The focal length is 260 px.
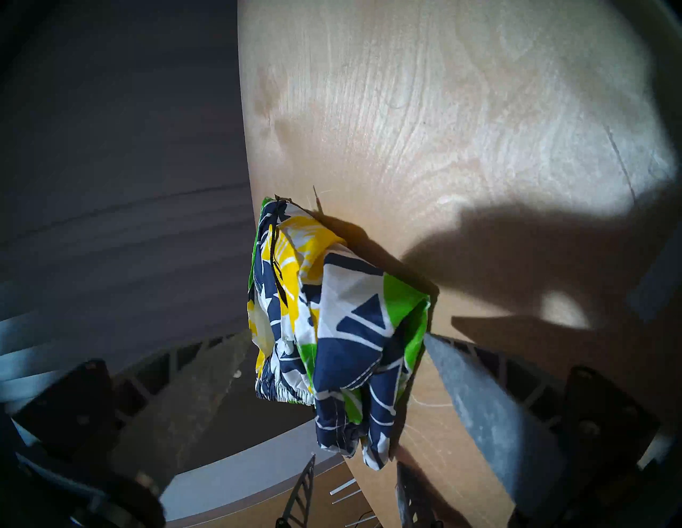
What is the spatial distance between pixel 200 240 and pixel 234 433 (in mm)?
1638

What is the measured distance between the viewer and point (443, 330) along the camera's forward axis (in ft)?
0.435

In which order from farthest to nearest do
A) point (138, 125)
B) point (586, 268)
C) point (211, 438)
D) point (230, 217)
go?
point (211, 438)
point (230, 217)
point (138, 125)
point (586, 268)

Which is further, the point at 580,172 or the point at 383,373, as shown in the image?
the point at 383,373

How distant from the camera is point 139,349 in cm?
121.7

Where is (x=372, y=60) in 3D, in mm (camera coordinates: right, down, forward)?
(18, -104, 122)

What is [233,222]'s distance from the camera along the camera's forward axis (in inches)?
41.80

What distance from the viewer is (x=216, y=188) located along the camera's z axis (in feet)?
3.106

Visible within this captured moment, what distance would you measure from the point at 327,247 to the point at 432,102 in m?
0.099

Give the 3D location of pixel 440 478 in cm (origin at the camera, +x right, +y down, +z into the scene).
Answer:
(7.8, 16.2, 16.8)

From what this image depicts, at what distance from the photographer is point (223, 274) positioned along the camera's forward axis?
1191 mm

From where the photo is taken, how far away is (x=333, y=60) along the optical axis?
0.494ft

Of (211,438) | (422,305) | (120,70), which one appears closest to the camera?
(422,305)

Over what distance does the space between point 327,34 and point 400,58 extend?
0.076 metres

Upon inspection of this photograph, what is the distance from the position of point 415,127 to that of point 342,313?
9.6cm

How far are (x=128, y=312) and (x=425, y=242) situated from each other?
138.9 centimetres

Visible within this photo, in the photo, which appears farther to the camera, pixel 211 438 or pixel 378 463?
pixel 211 438

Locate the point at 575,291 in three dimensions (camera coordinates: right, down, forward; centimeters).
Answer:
(7.6, 0.9, 7.2)

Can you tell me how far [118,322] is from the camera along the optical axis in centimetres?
107.0

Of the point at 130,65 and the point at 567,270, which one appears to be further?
the point at 130,65

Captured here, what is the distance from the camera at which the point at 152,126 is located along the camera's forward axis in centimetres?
72.2

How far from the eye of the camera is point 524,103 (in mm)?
70

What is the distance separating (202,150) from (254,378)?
5.709 ft
